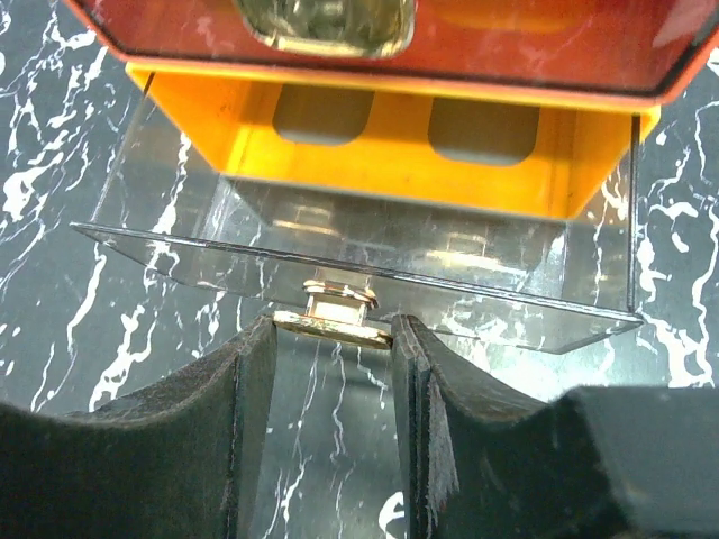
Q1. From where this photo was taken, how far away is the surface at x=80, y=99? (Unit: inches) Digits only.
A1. 13.5

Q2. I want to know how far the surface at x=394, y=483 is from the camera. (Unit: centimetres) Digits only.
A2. 23.1

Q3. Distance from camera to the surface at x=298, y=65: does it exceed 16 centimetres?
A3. no

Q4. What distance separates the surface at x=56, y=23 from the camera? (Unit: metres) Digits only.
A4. 0.372

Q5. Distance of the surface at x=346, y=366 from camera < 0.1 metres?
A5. no

